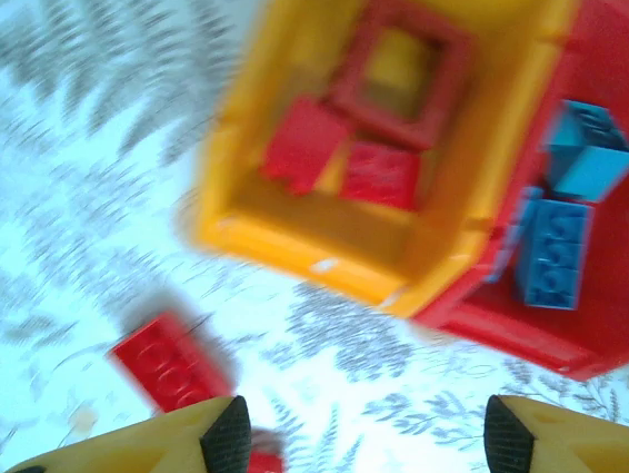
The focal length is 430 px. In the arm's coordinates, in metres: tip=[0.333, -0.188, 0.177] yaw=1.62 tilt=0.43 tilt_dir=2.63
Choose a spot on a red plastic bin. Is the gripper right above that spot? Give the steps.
Red plastic bin: pixel (522, 336)
Where the gripper would land: (298, 293)
Offset right in the picture ≈ 0.119 m
Offset up in the picture ≈ -0.025 m
Picture right, in the arm's axes = (cos(yaw), sin(yaw)) = (cos(1.62), sin(1.62)) = (-0.049, 0.999)
Picture up, in the arm's axes = (-sin(yaw), cos(yaw)) = (-0.999, -0.049)
Move = offset right · picture right + offset up · picture up = 0.119 · (-0.049, 0.999) + (-0.025) · (-0.999, -0.049) = (0.019, 0.120) m
New position = tip + move = (0.333, -0.188) + (0.019, 0.120) = (0.352, -0.068) m
Distance to move = √(0.019² + 0.120²) = 0.121 m
Lined up (within 0.02 m)? 0.121 ≥ 0.02, so no
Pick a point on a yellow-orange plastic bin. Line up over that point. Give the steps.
Yellow-orange plastic bin: pixel (290, 240)
Where the gripper would land: (298, 293)
Offset right in the picture ≈ -0.006 m
Offset up in the picture ≈ 0.032 m
Picture right, in the arm's axes = (cos(yaw), sin(yaw)) = (cos(1.62), sin(1.62)) = (-0.049, 0.999)
Picture up, in the arm's axes = (-sin(yaw), cos(yaw)) = (-0.999, -0.049)
Move = offset right · picture right + offset up · picture up = -0.006 · (-0.049, 0.999) + 0.032 · (-0.999, -0.049) = (-0.032, -0.008) m
New position = tip + move = (0.333, -0.188) + (-0.032, -0.008) = (0.301, -0.196) m
Distance to move = √((-0.032)² + (-0.008)²) = 0.033 m
Lined up before the move (within 0.02 m)? 0.033 ≥ 0.02, so no
